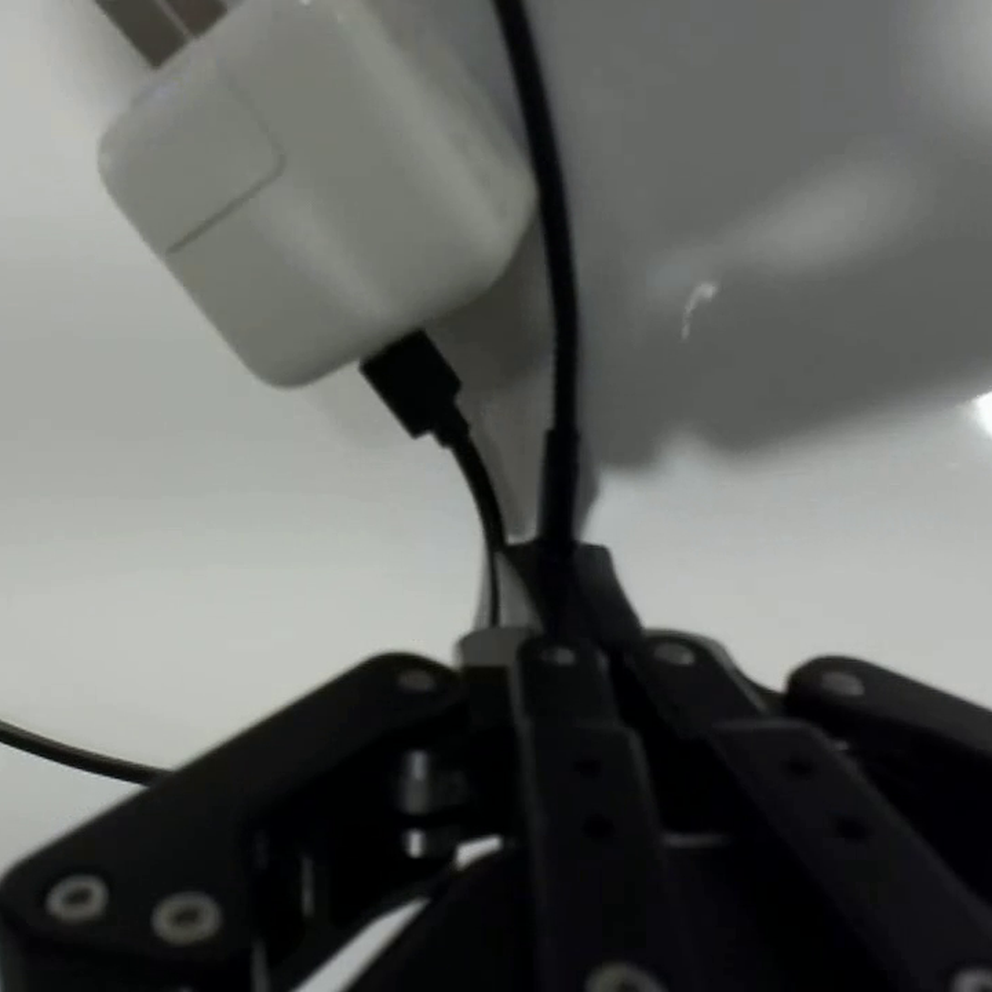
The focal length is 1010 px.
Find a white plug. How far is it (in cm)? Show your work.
Location: (317, 174)
Endpoints: (185, 288), (462, 66)
Apparent size = √((462 - 185)² + (288 - 66)²) = 355 px
Physical size ≈ 4.7 cm
Distance from the camera = focal length · physical size / apparent size = 1010 · 4.7 / 355 = 13.4 cm
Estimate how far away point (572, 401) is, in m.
0.167
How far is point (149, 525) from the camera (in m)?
0.221
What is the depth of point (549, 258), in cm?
15.5
